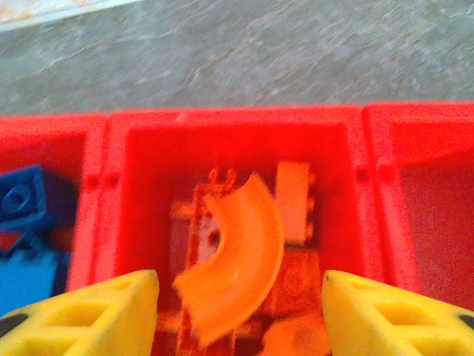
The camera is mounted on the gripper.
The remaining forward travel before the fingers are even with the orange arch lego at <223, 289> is 3 centimetres.
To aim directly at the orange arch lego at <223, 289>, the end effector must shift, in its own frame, down.
